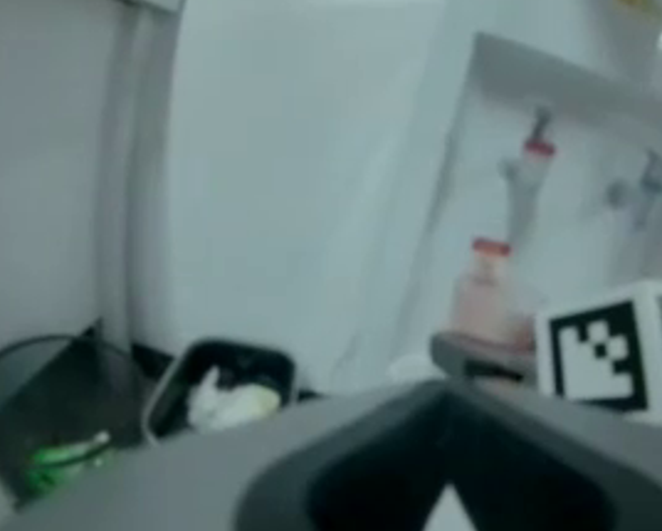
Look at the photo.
the spot at pixel column 586, row 107 depth from viewpoint (mm):
233
farther from viewpoint the spot at pixel column 512, row 132 vs the spot at pixel column 515, row 364:
spot at pixel column 512, row 132
more distant: the spot at pixel column 332, row 228 or the spot at pixel column 524, row 92:
spot at pixel column 332, row 228
distance from camera to the spot at pixel column 198, row 176 (mm):
650
the spot at pixel column 206, row 144 depth (from camera) (mm):
624
